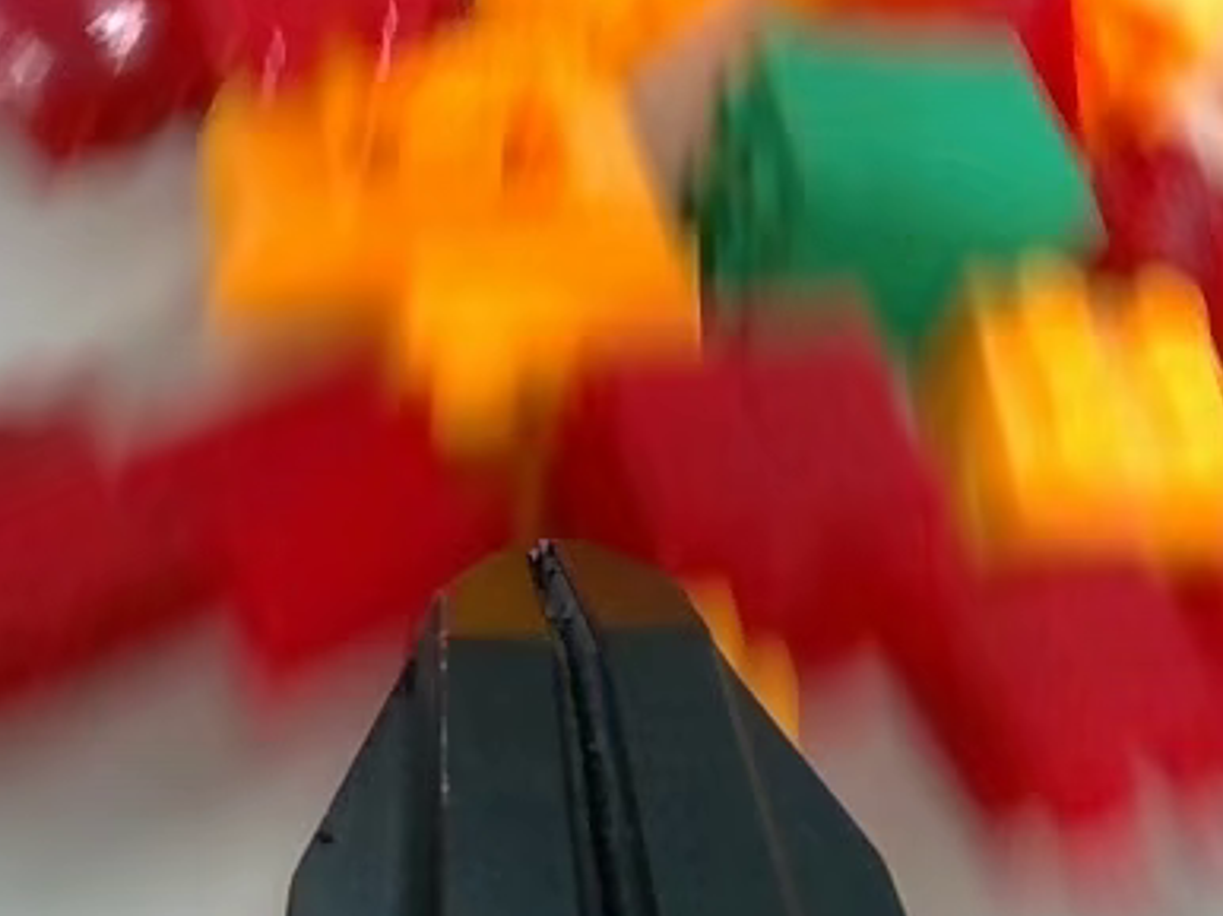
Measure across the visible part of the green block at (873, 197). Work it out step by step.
Real size ≈ 4.6 cm
Edge pixels: (695, 185), (1094, 214)
Apparent size = sqrt((1094 - 695)^2 + (214 - 185)^2) = 400 px
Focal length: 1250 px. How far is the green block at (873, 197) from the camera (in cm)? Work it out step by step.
Distance from the camera = focal length * real size / apparent size = 1250 * 4.6 / 400 = 14.4 cm
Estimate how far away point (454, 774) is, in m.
0.065
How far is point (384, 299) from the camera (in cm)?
13.1
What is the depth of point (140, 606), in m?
0.110
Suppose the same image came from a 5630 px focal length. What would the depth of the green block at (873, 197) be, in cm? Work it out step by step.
Distance from the camera = focal length * real size / apparent size = 5630 * 4.6 / 400 = 64.7 cm
